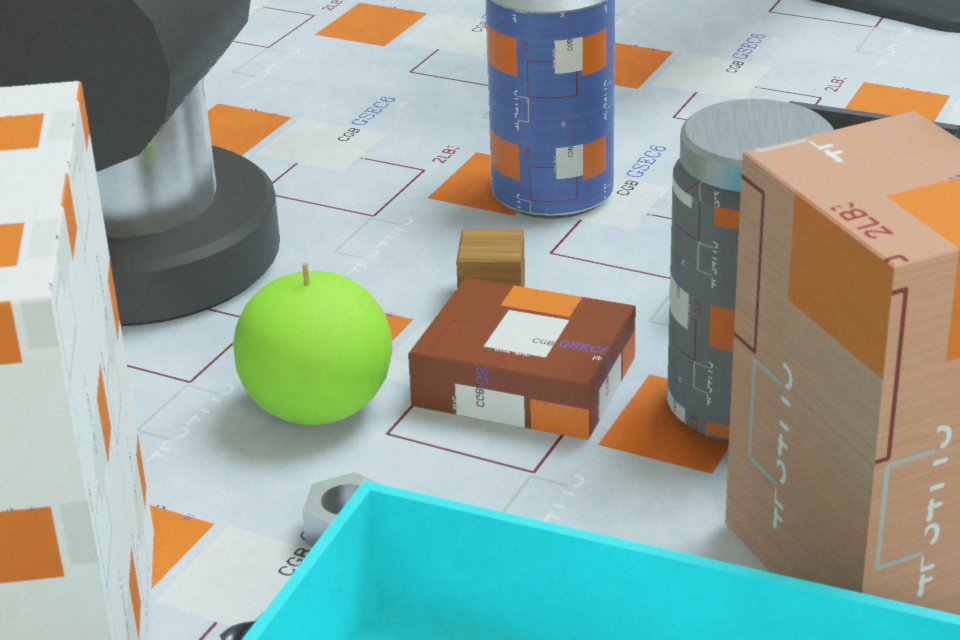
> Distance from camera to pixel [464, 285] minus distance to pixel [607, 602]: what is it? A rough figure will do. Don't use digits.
Twenty centimetres.
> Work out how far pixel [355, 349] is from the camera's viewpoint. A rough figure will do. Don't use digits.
Seventy-seven centimetres.
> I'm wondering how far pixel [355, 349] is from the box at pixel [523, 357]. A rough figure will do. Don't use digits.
Seven centimetres.
